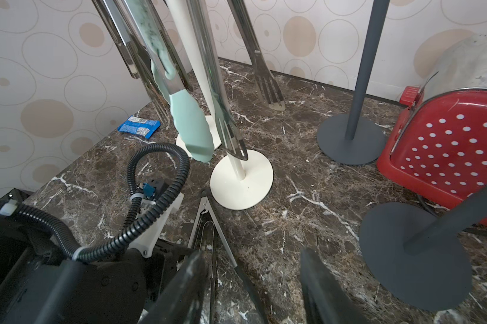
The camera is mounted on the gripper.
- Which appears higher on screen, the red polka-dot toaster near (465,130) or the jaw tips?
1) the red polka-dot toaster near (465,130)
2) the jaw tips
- 1)
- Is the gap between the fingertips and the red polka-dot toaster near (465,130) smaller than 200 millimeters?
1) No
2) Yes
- 1)
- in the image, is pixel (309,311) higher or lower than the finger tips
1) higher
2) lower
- 2)
